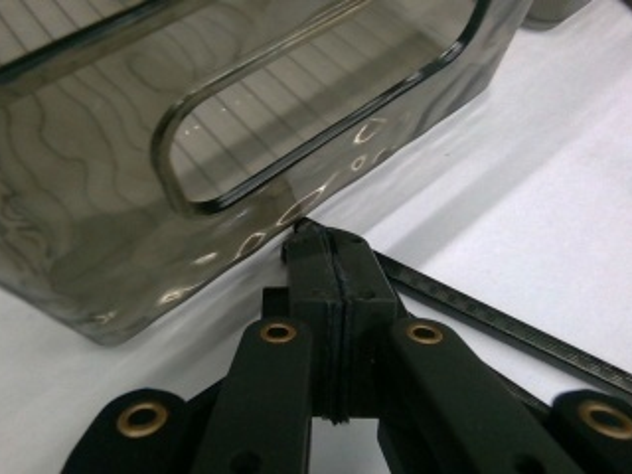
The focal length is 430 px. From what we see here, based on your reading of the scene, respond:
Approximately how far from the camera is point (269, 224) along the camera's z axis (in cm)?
11.3

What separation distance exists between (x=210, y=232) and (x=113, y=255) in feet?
0.073

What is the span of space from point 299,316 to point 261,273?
1.77 inches

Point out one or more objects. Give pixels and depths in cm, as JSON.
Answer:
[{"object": "black chopstick", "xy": [540, 340], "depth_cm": 11.4}]

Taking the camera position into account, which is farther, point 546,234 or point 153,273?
point 546,234

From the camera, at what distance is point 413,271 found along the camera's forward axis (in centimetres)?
12.1

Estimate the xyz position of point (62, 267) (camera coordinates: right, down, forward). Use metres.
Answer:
(-0.044, 0.005, 0.071)

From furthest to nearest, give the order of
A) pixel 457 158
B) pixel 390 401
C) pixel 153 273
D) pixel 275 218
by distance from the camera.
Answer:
pixel 457 158, pixel 275 218, pixel 153 273, pixel 390 401

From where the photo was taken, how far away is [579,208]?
13.3cm

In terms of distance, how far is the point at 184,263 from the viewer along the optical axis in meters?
0.097

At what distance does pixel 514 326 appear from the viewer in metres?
0.115

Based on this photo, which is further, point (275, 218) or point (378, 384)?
point (275, 218)

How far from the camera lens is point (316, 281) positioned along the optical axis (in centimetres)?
8.1

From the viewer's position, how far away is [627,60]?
0.530 feet

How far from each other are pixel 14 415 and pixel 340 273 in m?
0.088

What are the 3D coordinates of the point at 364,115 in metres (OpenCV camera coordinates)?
(0.012, -0.029, 0.105)

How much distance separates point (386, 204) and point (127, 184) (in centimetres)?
8.2

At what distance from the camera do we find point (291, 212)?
0.116m
